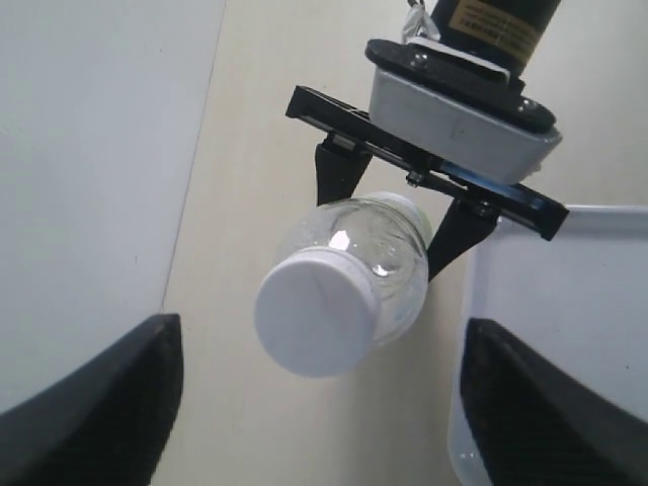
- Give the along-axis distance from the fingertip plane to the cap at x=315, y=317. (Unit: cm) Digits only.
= 2.8
